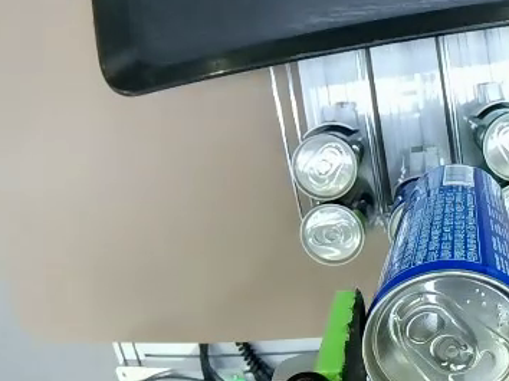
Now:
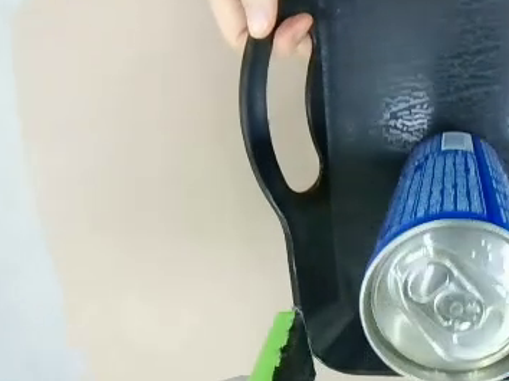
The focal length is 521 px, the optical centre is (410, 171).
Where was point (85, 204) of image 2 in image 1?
[2, 84]
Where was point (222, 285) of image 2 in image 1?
[103, 137]
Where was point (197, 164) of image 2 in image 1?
[88, 24]
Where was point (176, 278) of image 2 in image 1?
[67, 138]
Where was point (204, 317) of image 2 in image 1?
[89, 174]
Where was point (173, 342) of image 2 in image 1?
[64, 210]
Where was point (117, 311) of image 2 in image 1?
[20, 187]
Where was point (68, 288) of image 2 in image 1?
out of view
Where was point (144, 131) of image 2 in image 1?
[51, 6]
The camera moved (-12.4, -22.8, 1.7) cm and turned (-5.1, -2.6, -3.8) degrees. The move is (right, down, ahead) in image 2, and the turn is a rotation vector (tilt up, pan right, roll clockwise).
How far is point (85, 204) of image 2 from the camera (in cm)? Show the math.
Same point in image 1: (2, 84)
Lens distortion: too large to triangulate
Depth by eye ≈ 50.7 cm
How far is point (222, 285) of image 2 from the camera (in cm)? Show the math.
Same point in image 1: (103, 137)
Lens distortion: too large to triangulate
Depth by eye ≈ 51.6 cm
